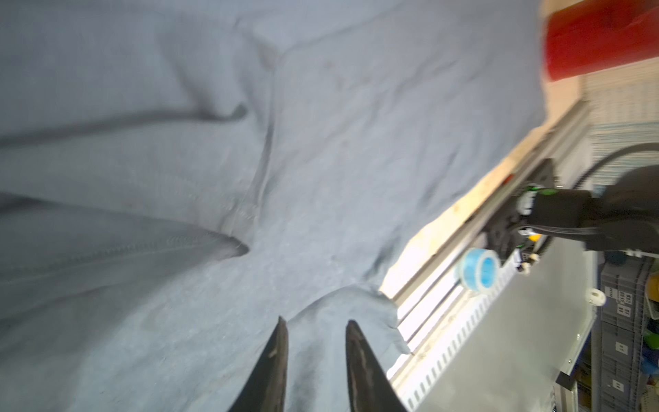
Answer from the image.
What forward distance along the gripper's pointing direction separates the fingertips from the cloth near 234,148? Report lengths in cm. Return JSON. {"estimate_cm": 8.1}
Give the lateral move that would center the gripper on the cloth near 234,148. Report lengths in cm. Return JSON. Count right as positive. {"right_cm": -4.9}
